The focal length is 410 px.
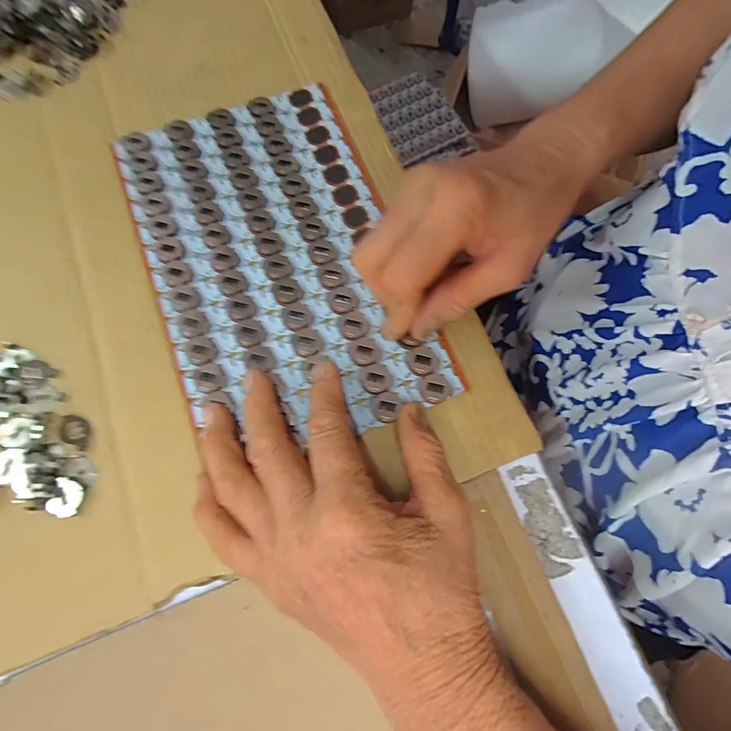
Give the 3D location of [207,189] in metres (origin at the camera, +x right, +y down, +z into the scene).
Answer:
(-0.105, -0.118, 0.272)

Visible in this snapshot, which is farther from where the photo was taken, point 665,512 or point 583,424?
point 583,424

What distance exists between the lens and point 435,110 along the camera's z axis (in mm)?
660

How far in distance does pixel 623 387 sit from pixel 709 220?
0.093 meters

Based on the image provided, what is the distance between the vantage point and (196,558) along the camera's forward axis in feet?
0.705

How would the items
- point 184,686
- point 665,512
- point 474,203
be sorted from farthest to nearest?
1. point 184,686
2. point 665,512
3. point 474,203

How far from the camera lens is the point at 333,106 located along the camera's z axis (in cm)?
29.8

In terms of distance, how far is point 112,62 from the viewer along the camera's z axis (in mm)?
310

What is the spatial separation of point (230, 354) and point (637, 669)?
274mm

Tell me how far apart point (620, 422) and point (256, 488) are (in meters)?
0.199

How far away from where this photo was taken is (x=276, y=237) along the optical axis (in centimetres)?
26.3

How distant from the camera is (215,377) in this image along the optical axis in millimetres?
237

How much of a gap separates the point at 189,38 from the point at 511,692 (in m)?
0.462

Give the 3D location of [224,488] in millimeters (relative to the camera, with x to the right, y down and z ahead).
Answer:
(-67, 58, 192)

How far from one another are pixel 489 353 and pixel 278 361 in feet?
0.417

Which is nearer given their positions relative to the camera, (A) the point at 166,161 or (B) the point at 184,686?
(A) the point at 166,161

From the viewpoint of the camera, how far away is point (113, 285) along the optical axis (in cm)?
25.4

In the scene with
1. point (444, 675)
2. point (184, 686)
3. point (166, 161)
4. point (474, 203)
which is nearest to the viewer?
point (444, 675)

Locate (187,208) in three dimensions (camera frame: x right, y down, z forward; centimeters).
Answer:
(-11.9, -10.5, 27.1)

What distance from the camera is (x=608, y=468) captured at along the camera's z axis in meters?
0.239

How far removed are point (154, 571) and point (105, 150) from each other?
27.7 cm

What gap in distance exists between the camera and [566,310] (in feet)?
0.885

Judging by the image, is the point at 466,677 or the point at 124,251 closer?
the point at 466,677
